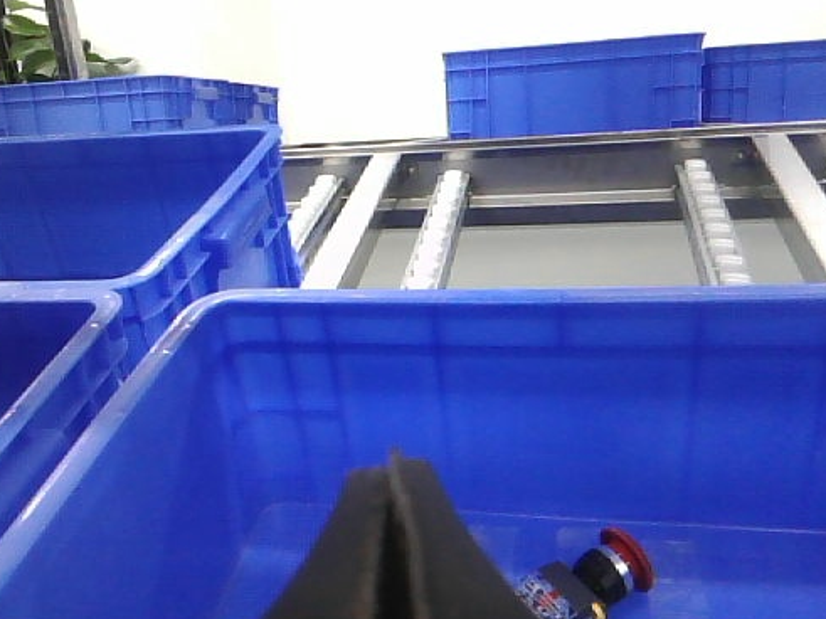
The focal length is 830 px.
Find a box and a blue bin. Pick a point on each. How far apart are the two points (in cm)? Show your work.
Box: pixel (616, 84), depth ≈ 143.1 cm
Blue bin: pixel (735, 424), depth ≈ 46.1 cm
Offset across the image ≈ 49.0 cm
Depth offset = 143.1 - 46.1 = 97.0 cm
Total distance = sqrt(offset across the image^2 + depth offset^2) = sqrt(49.0^2 + 97.0^2) = 108.7 cm
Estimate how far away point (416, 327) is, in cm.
46.8
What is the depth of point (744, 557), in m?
0.480
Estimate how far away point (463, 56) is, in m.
1.459
